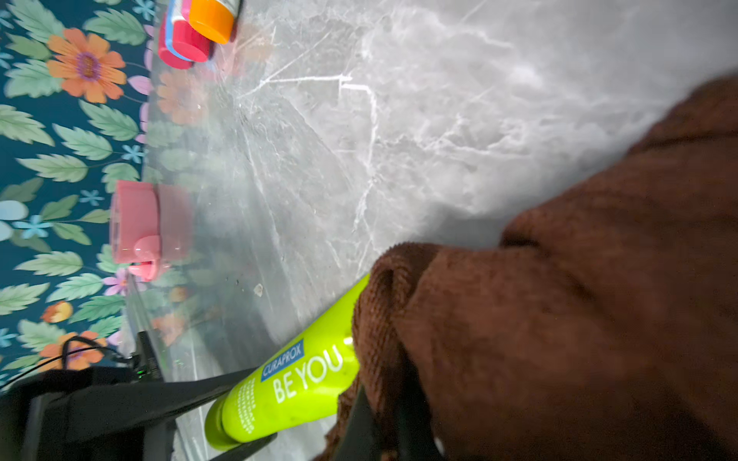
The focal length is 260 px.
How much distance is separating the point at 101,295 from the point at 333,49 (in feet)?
2.465

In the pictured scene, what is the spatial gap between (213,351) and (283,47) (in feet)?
0.773

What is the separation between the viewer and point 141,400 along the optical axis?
0.436 feet

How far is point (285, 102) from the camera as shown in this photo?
0.164 metres

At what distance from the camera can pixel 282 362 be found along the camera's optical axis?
12.0cm

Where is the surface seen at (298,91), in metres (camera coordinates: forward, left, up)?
(0.156, 0.048, 0.076)

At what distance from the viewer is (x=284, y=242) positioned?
16.0 cm

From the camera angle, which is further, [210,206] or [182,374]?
[182,374]

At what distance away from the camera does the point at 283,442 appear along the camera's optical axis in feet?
0.508

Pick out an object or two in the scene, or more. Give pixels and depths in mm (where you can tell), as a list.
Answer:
- bunched brown cloth [558, 318]
- pink box [147, 224]: 379 mm

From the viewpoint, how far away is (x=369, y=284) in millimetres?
83

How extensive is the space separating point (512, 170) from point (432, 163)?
2.8 cm

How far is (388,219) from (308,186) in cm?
5.9

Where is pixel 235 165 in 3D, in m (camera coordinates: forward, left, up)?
(0.210, 0.116, 0.045)

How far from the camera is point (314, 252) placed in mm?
141

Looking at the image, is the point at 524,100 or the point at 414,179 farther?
the point at 414,179

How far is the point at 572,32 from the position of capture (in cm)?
7.2

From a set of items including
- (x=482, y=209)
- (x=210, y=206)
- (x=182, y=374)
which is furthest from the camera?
(x=182, y=374)
